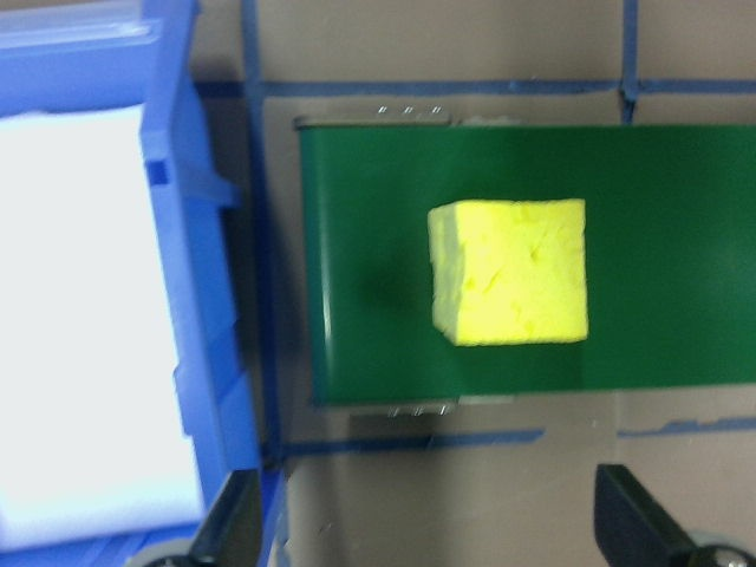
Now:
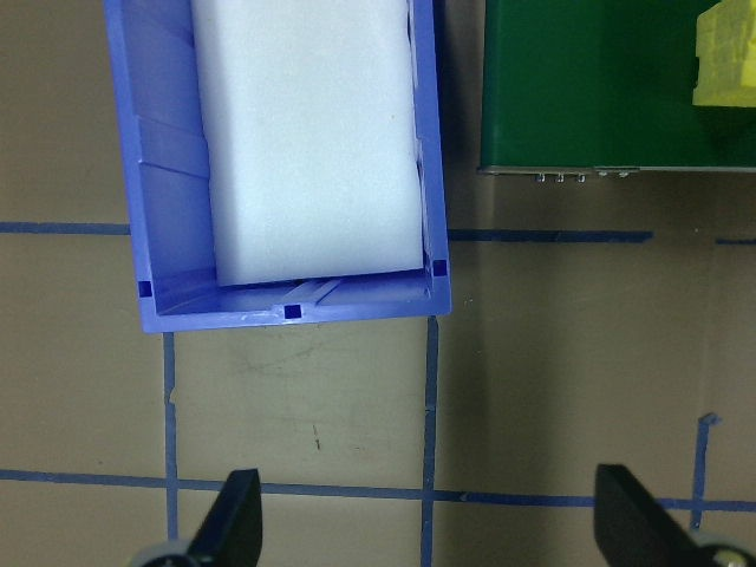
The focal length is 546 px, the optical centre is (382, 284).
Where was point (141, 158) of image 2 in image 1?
out of view
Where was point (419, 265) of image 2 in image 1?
hidden
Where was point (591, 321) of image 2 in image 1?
[480, 541]
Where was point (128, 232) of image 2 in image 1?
out of view
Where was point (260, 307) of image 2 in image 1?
out of view
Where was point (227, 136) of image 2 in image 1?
out of view
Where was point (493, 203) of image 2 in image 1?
[347, 408]
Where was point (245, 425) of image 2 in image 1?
out of view
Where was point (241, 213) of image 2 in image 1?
out of view
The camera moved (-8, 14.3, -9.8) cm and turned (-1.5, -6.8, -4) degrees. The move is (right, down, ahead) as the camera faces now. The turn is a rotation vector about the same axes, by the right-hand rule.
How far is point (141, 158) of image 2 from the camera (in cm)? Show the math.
Match in image 1: out of view, so can't triangulate
Depth ~ 35.0 cm
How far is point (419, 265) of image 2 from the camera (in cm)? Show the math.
Match in image 1: hidden, so can't triangulate
Depth ~ 44.3 cm
